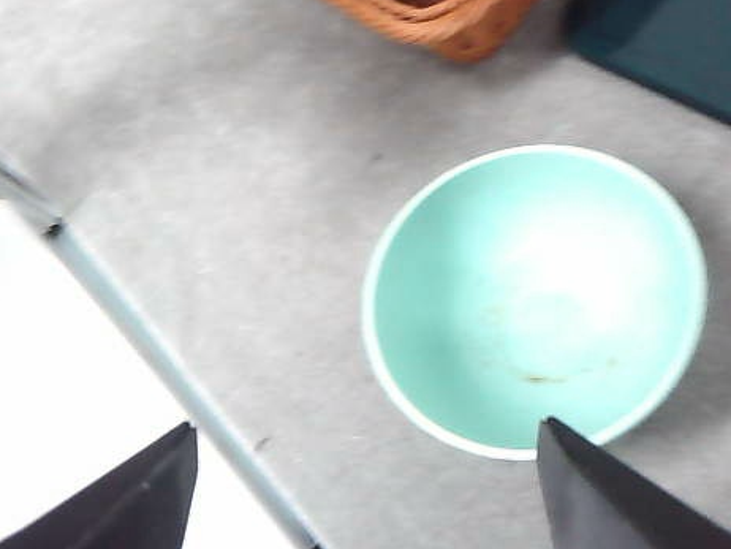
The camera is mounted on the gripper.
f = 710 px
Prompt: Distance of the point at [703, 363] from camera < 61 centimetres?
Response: Yes.

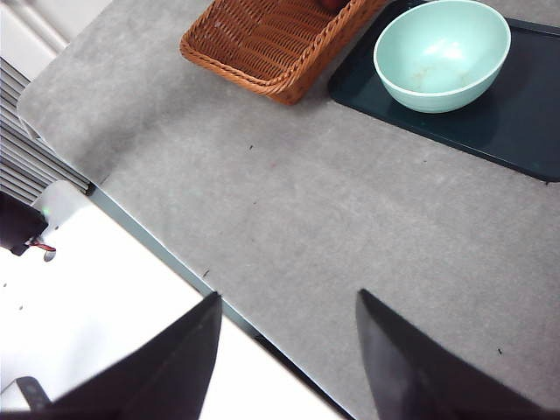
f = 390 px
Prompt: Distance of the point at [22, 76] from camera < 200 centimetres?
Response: Yes.

